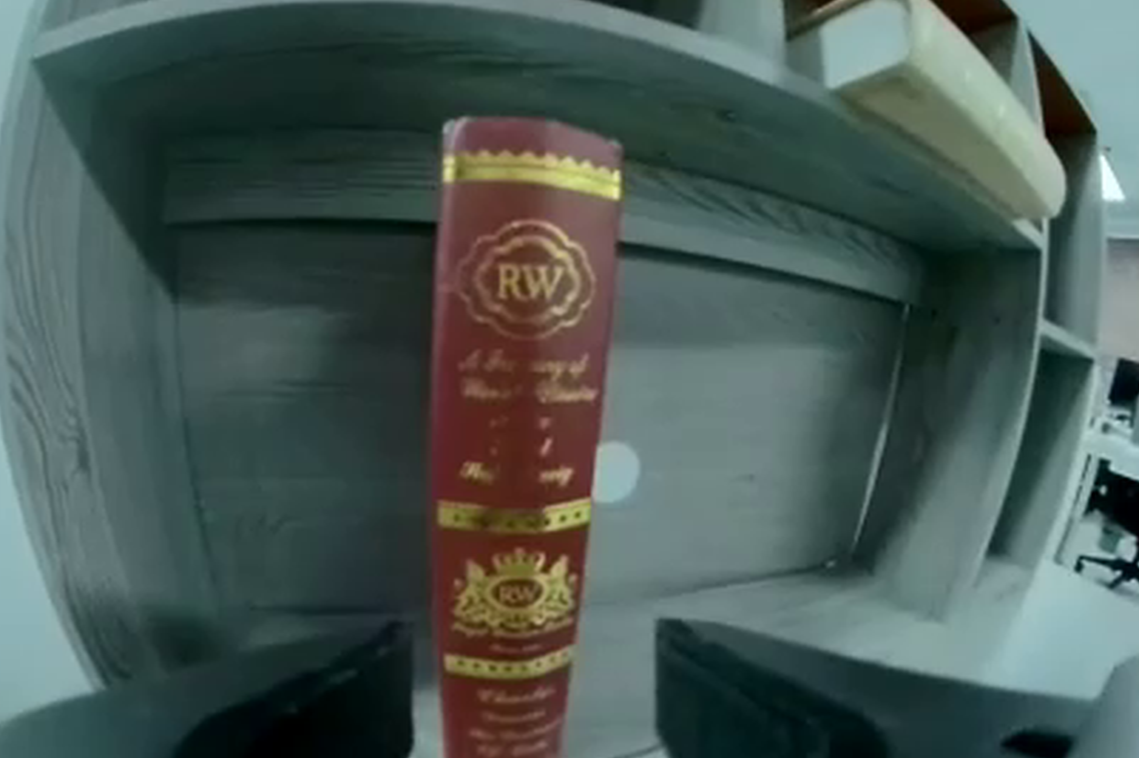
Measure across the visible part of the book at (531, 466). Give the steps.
Real size ≈ 4.7 cm
Opposite edges: (430, 460), (591, 471)
Size in pixels = √((591 - 430)² + (471 - 460)²) = 161 px
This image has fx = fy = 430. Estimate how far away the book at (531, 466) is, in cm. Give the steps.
Depth = focal length × real size / size in pixels = 430 × 4.7 / 161 = 12.6 cm
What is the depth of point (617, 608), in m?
0.329
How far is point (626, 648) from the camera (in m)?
0.278
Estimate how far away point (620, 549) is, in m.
0.331
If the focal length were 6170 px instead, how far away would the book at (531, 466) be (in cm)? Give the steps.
Depth = focal length × real size / size in pixels = 6170 × 4.7 / 161 = 180.1 cm
